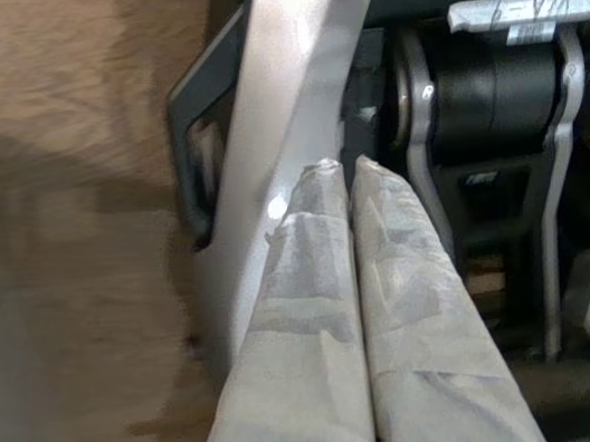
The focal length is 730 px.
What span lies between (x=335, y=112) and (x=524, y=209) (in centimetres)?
24.0

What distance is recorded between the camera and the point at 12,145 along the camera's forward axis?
2.633 ft

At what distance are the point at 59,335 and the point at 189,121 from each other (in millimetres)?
508

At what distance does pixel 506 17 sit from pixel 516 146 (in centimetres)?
14.9

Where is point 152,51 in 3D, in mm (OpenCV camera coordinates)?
(-154, -181, 775)

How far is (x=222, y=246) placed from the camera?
665mm

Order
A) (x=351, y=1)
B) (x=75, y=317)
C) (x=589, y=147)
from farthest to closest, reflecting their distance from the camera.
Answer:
(x=75, y=317) → (x=589, y=147) → (x=351, y=1)

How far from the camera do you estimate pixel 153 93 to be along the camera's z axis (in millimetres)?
801

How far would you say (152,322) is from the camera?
1005 millimetres

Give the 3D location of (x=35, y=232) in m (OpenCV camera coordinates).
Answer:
(-0.318, 0.015, 0.877)

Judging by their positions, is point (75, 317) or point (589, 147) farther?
point (75, 317)

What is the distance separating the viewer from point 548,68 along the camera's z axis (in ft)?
2.068

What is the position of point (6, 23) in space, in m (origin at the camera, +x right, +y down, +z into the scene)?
(-0.290, -0.197, 0.719)

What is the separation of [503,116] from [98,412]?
75.8cm

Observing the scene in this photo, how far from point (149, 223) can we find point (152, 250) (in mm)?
43

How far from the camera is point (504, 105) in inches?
25.27

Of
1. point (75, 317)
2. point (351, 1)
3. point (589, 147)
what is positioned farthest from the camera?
point (75, 317)

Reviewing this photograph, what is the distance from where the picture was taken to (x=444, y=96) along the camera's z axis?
0.626m

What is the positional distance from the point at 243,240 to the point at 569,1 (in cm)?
33.4

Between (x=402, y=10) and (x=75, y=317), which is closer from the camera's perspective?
(x=402, y=10)

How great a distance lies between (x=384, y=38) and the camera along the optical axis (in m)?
0.574

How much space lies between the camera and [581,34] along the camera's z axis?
2.113ft
